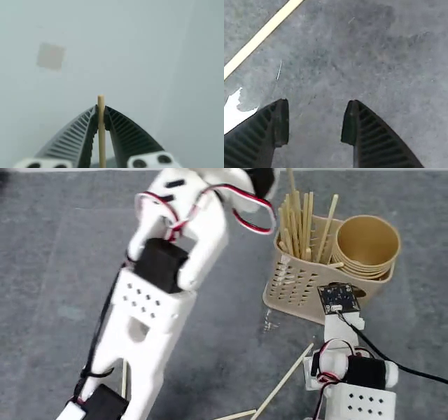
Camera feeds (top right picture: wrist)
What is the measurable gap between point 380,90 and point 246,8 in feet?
0.328

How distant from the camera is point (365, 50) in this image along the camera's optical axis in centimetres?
19.0

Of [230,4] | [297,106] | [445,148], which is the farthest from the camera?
[445,148]

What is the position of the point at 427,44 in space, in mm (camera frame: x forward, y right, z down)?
(195, 59, -26)

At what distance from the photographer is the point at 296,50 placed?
184 millimetres

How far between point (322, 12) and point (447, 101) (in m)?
0.103

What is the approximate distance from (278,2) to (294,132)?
85 millimetres

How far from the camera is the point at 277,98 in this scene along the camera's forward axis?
0.189m

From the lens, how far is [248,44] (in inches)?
7.00

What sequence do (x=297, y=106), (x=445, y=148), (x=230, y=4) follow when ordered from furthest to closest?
1. (x=445, y=148)
2. (x=297, y=106)
3. (x=230, y=4)

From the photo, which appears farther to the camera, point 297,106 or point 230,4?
point 297,106

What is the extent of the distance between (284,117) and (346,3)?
88mm

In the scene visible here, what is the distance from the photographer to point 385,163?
97 mm

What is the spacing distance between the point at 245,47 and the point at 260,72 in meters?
0.018

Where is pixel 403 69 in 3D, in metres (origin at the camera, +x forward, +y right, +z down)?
(0.197, 0.044, -0.010)

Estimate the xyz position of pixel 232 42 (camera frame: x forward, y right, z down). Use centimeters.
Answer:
(17.7, -6.4, -2.6)

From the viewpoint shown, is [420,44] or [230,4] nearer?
[230,4]

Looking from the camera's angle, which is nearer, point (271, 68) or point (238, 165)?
point (238, 165)

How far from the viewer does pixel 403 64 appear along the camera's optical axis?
7.72 inches

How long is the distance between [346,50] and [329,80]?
0.074ft

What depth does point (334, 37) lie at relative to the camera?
0.185 m

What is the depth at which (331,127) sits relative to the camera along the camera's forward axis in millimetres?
199

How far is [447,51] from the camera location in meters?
0.198
